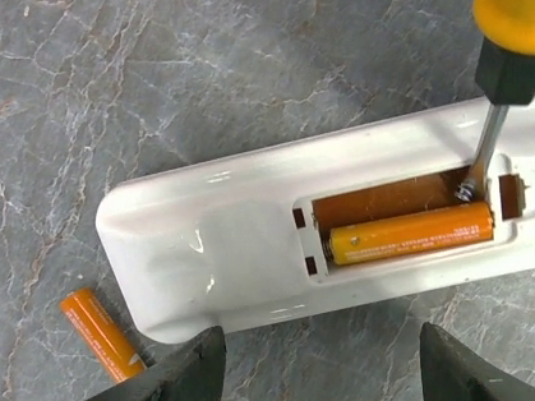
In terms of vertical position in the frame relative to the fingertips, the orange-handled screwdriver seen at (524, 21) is further up.
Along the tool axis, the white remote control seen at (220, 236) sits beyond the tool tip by 14 mm.
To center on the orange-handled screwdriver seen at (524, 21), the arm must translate right.
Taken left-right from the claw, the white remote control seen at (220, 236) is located 27 mm to the left.
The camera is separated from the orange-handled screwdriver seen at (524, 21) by 76 mm.
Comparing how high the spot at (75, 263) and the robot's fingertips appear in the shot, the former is higher.
